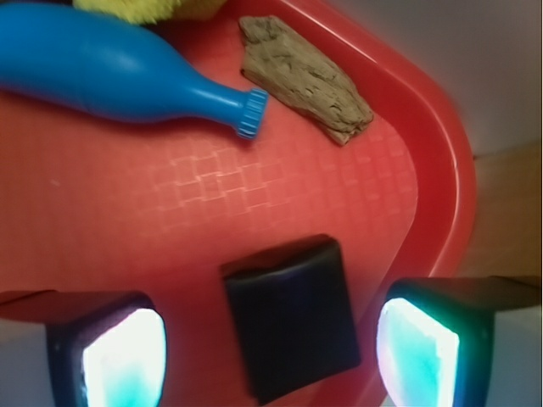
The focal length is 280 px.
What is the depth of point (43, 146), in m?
0.102
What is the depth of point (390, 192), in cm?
12.2
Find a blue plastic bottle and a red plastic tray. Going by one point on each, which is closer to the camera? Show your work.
Blue plastic bottle: at (95, 64), depth ≈ 8.1 cm
Red plastic tray: at (112, 205), depth ≈ 10.5 cm
Comparison: 8.1 < 10.5
Answer: blue plastic bottle
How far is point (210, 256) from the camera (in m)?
0.111
